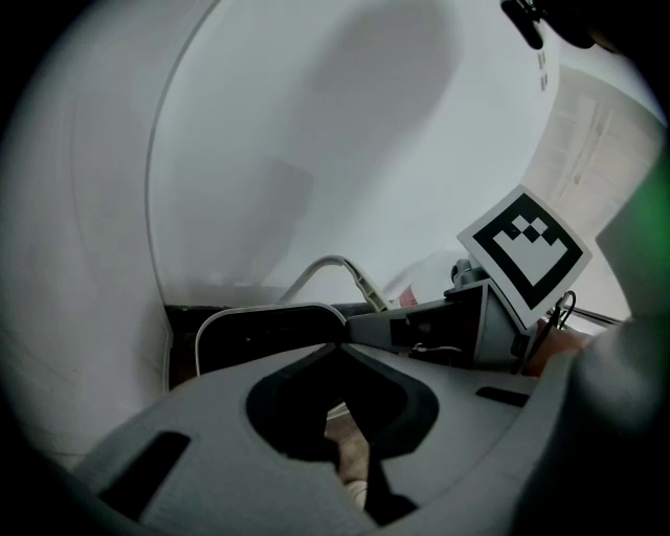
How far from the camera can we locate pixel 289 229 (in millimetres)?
247

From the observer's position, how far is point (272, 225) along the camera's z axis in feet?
0.752

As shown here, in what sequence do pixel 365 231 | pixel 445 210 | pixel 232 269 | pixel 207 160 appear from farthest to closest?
1. pixel 445 210
2. pixel 365 231
3. pixel 232 269
4. pixel 207 160

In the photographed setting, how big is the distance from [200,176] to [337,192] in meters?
0.190

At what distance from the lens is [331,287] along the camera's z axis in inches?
16.41

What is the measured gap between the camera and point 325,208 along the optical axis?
0.248m

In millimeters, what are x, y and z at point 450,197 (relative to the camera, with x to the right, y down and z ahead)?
(322, -196, 364)

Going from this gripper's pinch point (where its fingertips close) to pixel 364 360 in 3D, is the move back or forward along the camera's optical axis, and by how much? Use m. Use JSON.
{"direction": "back", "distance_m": 0.031}

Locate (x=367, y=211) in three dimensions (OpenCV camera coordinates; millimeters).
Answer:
(62, -106, 289)

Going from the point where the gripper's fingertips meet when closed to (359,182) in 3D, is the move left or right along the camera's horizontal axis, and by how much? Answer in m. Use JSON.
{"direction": "right", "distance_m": 0.032}

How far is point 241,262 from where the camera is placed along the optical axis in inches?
9.70

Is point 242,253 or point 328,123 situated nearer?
point 328,123

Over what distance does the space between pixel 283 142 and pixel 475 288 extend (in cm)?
23.0

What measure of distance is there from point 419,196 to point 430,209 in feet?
0.257

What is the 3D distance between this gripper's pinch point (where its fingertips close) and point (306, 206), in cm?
19.8

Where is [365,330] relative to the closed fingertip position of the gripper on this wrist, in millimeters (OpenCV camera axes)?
(20, 4, 26)

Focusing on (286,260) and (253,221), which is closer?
(253,221)

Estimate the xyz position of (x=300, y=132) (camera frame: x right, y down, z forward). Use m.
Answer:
(-0.042, -0.164, 0.155)

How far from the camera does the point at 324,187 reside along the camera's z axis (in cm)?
22.2

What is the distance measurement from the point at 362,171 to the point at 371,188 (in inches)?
1.53

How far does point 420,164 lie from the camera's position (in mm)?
255

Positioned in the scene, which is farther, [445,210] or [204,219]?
[445,210]

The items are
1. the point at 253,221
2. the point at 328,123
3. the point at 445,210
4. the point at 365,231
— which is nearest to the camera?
the point at 328,123

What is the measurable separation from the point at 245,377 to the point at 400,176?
339mm

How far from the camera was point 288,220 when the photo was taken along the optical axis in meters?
0.235

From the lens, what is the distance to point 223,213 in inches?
7.12

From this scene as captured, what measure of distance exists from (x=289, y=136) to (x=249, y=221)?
125 mm
